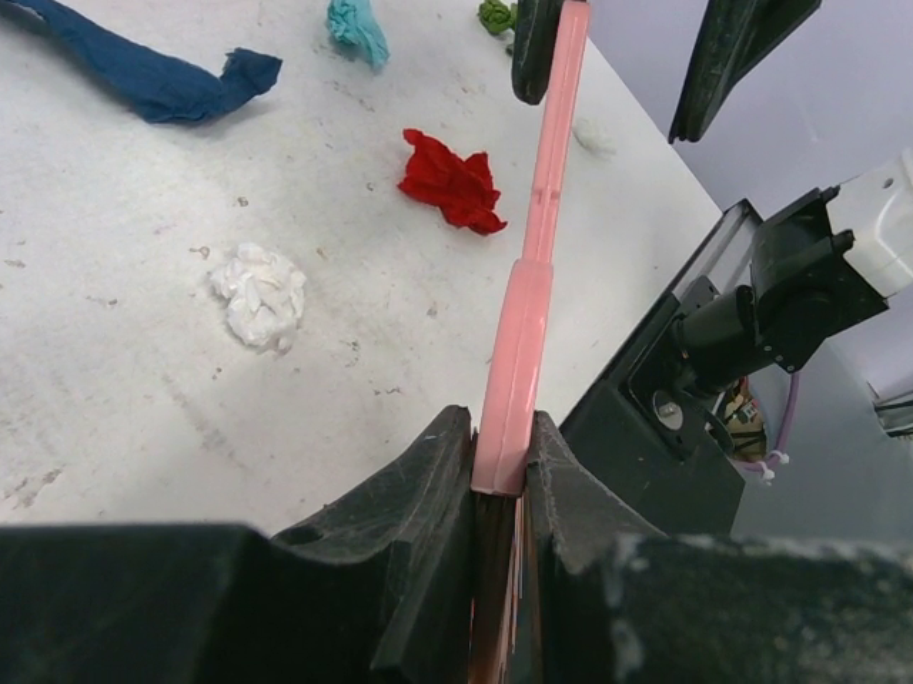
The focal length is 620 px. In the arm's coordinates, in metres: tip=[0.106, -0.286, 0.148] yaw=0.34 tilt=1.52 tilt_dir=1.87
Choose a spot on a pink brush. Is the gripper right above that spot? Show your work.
Pink brush: pixel (504, 435)
Where the gripper would land: (282, 552)
Error right in the image ≈ -0.015 m, ignoring height (the point only appears right of the landing spot because of the viewpoint)
Error up in the image ≈ -0.017 m, ignoring height (the point only appears above the landing spot because of the viewpoint)
Image right, in the arm's axes = (cos(yaw), sin(yaw)) = (cos(0.34), sin(0.34)) = (0.943, 0.333)
Image up, in the arm's axes = (-sin(yaw), cos(yaw)) = (-0.333, 0.943)
Move = error right × image right + error up × image up = -0.015 × (0.943, 0.333) + (-0.017) × (-0.333, 0.943) = (-0.008, -0.021) m
Goal = tip + move = (0.106, -0.286) + (-0.008, -0.021) = (0.098, -0.307) m
Distance to move = √((-0.008)² + (-0.021)²) = 0.022 m
Lined up (within 0.02 m)? 0.022 ≥ 0.02, so no
